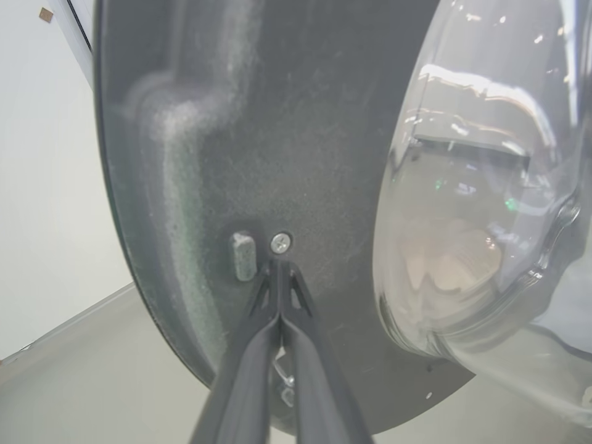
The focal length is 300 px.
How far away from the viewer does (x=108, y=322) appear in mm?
632

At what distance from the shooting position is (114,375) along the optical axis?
21.18 inches

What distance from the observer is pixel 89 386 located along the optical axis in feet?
1.715

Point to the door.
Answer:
(262, 124)

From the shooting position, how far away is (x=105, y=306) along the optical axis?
2.161 ft
